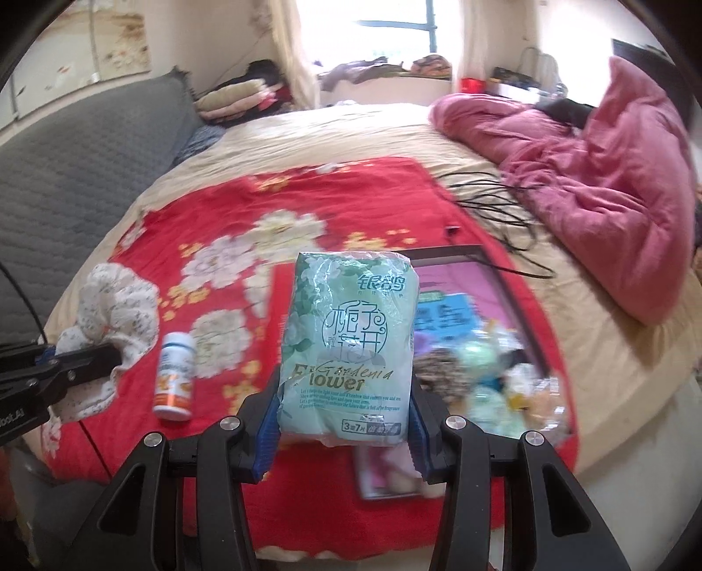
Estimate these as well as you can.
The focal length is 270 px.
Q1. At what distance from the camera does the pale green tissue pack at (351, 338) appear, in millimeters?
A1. ~97 mm

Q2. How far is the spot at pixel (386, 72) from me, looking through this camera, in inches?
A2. ~80.0 in

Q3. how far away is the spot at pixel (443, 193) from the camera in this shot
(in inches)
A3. ~22.2 in

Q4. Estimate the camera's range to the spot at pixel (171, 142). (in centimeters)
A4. ~107.6 cm

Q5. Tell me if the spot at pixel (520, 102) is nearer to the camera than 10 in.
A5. no

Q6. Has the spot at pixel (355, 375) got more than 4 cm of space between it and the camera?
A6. yes

